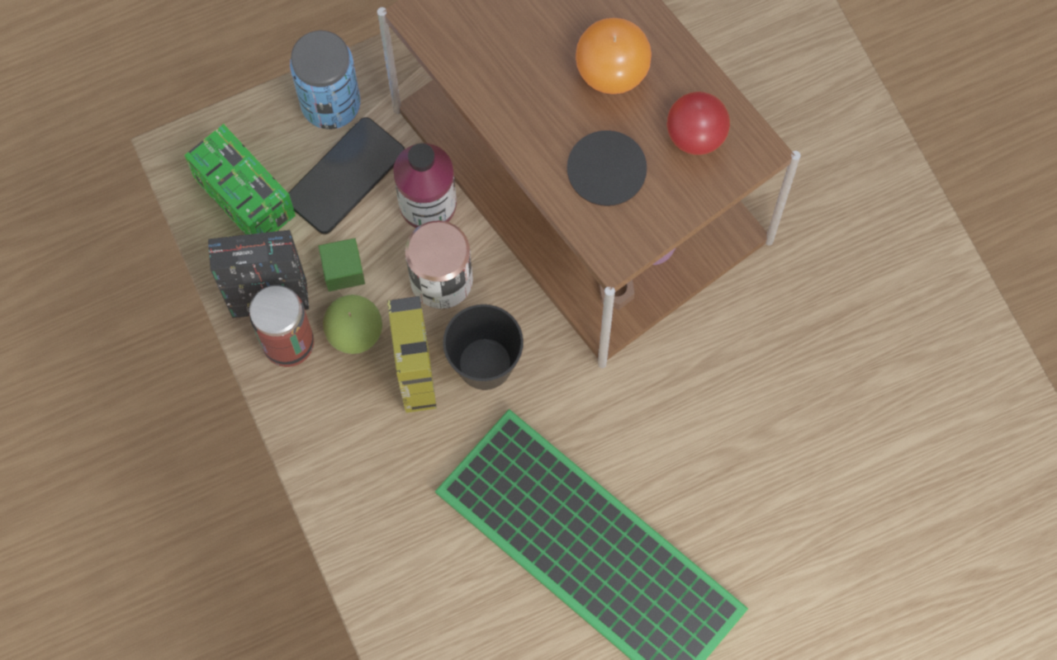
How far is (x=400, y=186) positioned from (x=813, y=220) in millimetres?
502

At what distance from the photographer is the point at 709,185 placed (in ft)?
7.368

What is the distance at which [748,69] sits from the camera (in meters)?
2.583

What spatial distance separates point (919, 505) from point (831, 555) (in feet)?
0.392

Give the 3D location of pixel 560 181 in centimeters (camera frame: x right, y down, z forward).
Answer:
(3.4, -15.9, 224.8)

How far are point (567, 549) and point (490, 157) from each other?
48.5cm

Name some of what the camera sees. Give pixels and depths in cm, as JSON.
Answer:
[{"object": "ball", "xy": [698, 123], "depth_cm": 219.8}, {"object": "box", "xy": [255, 267], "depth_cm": 233.1}]

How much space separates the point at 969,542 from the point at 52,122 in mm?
1660

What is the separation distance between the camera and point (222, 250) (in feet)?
7.637

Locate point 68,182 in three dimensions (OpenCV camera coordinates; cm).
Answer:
(-72.0, -23.1, 329.7)

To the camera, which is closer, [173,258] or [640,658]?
[640,658]

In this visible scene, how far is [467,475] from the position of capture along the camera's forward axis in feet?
7.924

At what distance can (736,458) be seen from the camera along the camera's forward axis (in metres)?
2.437

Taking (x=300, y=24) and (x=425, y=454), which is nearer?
(x=425, y=454)

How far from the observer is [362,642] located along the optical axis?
2376 mm

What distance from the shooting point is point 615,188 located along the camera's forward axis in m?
2.241

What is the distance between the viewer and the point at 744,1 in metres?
2.611

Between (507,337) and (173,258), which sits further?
(173,258)
